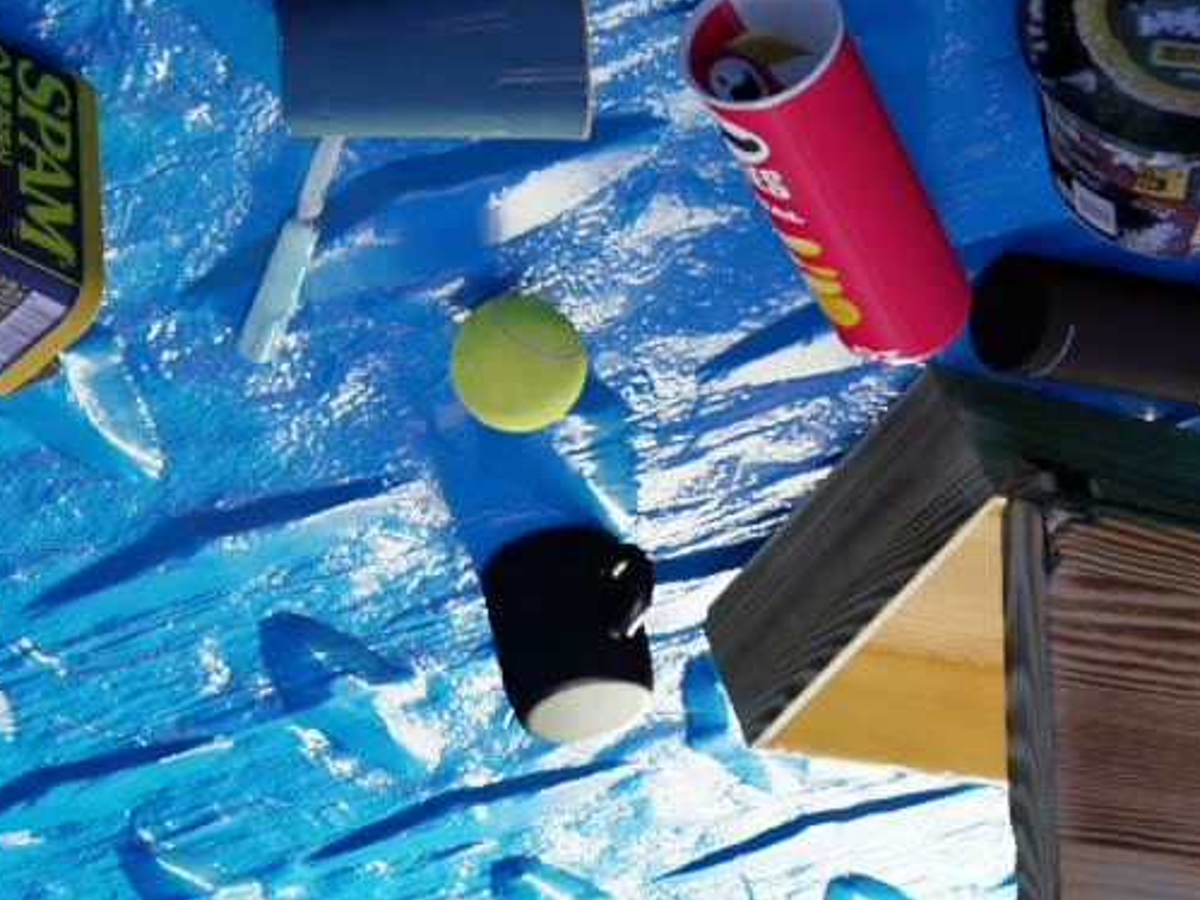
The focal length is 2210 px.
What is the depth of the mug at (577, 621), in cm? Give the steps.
Opposite edges: (566, 525), (566, 745)
Real span ≈ 12.2 cm
Span in pixels = 745 - 525 = 220 px
Distance = focal length * real span / span in pixels = 2210 * 12.2 / 220 = 122.6 cm
